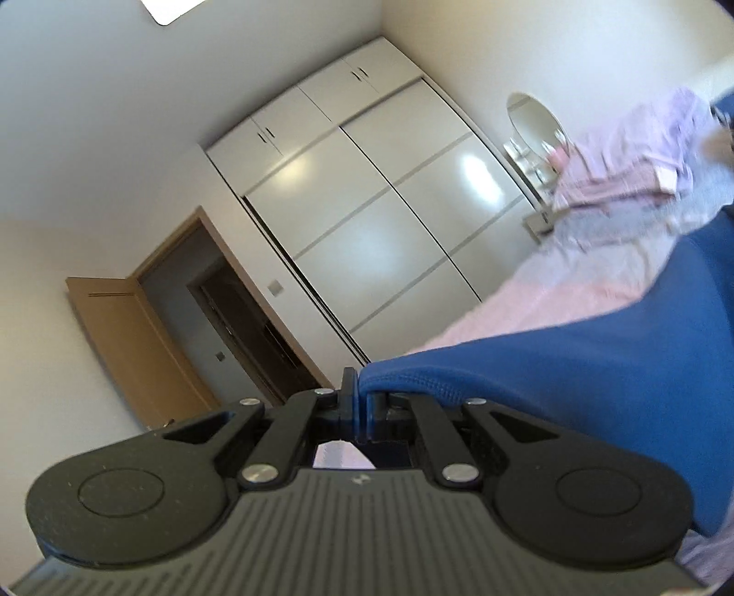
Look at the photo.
Prompt: How far into the scene is the point at 256,208, counting from the camera? Tell me briefly.
Response: The camera is separated from the point at 256,208 by 2.2 m.

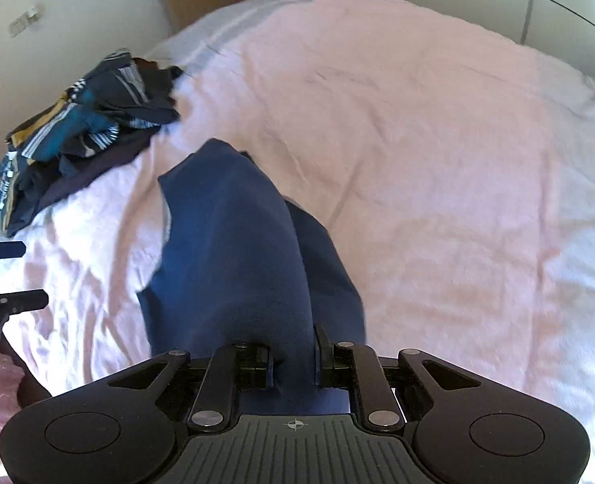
Prompt: How far into the scene is the point at 365,128, counting from the camera? Tell me briefly.
Response: The camera is separated from the point at 365,128 by 0.4 m.

